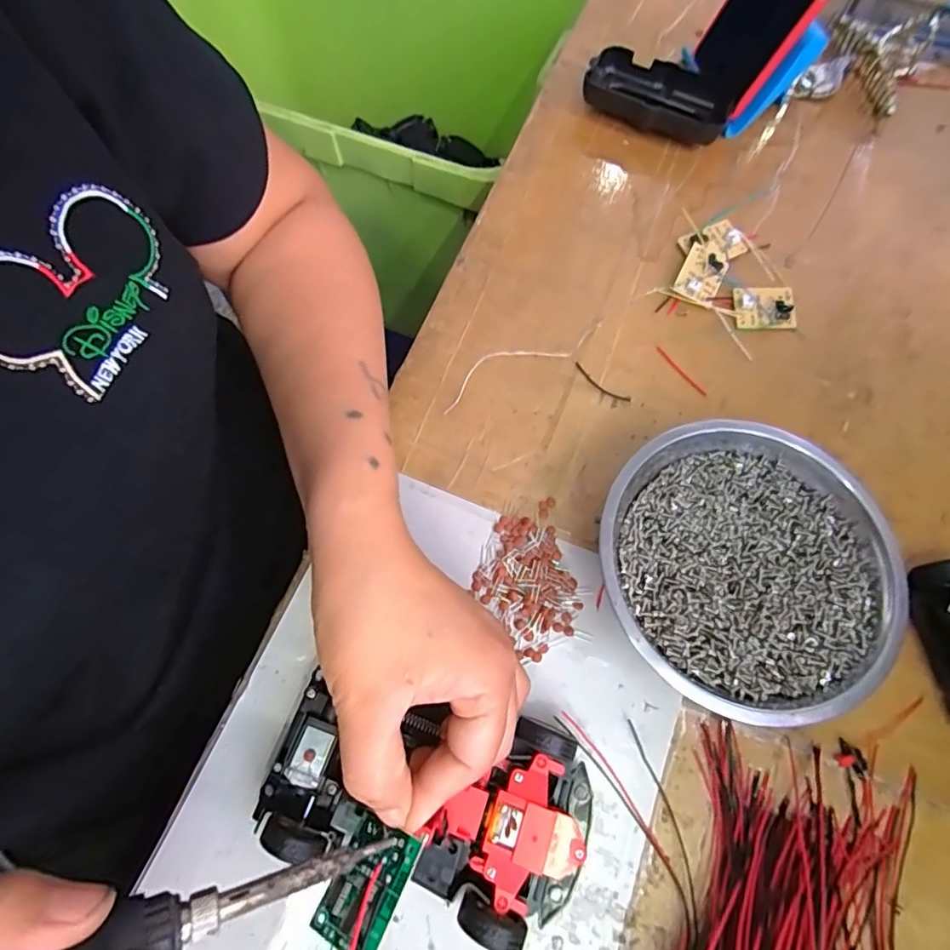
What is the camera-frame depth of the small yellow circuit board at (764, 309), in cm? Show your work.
Opposite edges: (733, 309), (795, 309)
Physical size across the view ≈ 4.2 cm
Apparent size = 795 - 733 = 62 px
Focal length ≈ 530 px
Distance = focal length × physical size / apparent size = 530 × 4.2 / 62 = 35.9 cm
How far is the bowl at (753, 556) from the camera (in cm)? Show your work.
Opposite edges: (601, 573), (907, 573)
Physical size across the view ≈ 16.0 cm
Apparent size = 907 - 601 = 306 px
Distance = focal length × physical size / apparent size = 530 × 16.0 / 306 = 27.7 cm
